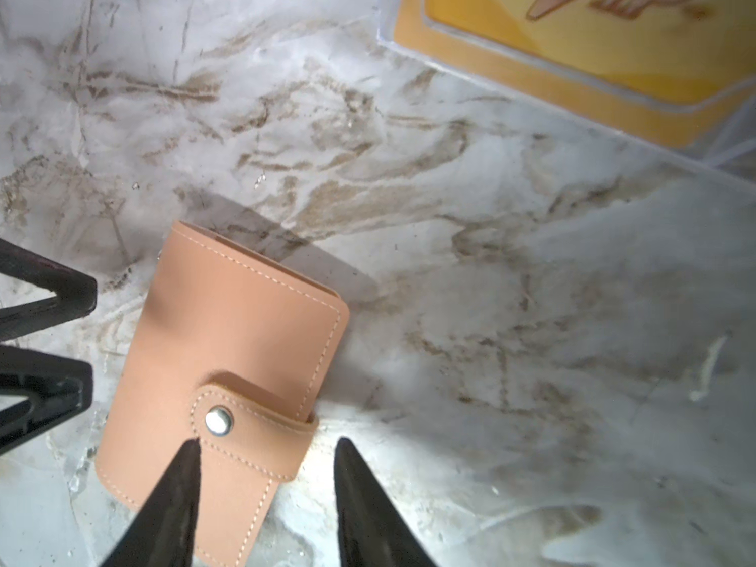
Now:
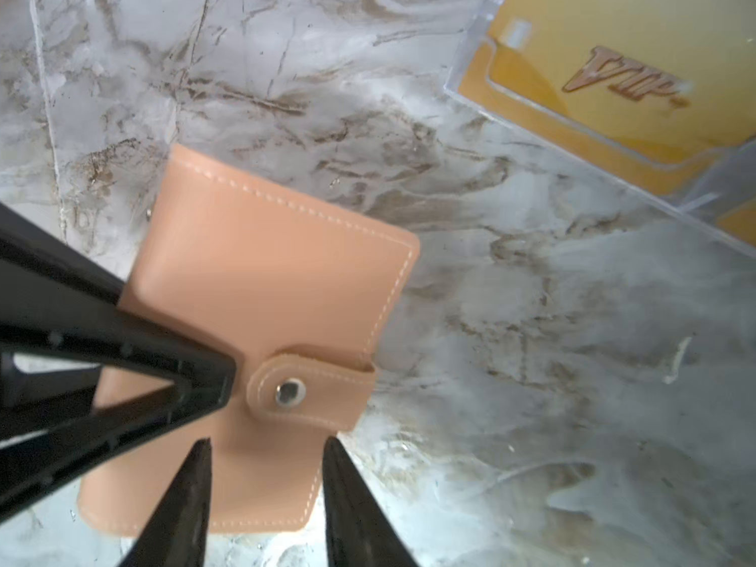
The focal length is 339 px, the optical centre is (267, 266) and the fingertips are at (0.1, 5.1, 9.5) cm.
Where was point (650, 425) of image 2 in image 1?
[671, 456]
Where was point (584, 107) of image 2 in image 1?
[560, 38]
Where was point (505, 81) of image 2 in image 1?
[451, 16]
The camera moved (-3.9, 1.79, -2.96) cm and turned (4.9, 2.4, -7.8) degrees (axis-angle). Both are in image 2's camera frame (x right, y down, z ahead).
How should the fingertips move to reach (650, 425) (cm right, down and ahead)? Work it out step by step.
Same point in image 1: (671, 456)
Lens distortion: small
With the camera's turn undone = (671, 456) rotated by (-4.9, -2.4, 7.8) degrees = (629, 540)
Parallax in y = 540 - 425 = 115 px
Pixels from centre = 540 - 266 = 274 px
Depth = (focal length * move down - pixels from centre * move ahead) / parallax = (339 * 1.79 - 274 * (-2.96)) / 115 = (606.81 - (-811.04)) / 115 = 1417.85 / 115 = 12.3 cm
Right of the camera ≈ 13.9 cm
Down from the camera ≈ 5.4 cm
From the fingertips = (right, down, depth) - fingertips = (13.9, 5.4, 12.3) - (0.1, 5.1, 9.5) = (13.8, 0.3, 2.8) cm
Would the fingertips close on that exact spot? no
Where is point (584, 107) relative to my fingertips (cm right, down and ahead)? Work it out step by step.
Same point in image 1: (560, 38)
Lens distortion: small
With the camera's turn undone = (560, 38) rotated by (-4.9, -2.4, 7.8) degrees = (547, 121)
Parallax in x = 547 - 584 = -37 px
Pixels from centre = 547 - 267 = 280 px
Depth = (focal length * move right - pixels from centre * move ahead) / parallax = (339 * (-3.9) - 280 * (-2.96)) / (-37) = (-1322.1 - (-828.8)) / (-37) = -493.3 / (-37) = 13.3 cm
Right of the camera ≈ 12.5 cm
Down from the camera ≈ -5.8 cm
From the fingertips = (right, down, depth) - fingertips = (12.5, -5.8, 13.3) - (0.1, 5.1, 9.5) = (12.4, -10.9, 3.8) cm
Would the fingertips close on that exact spot? no
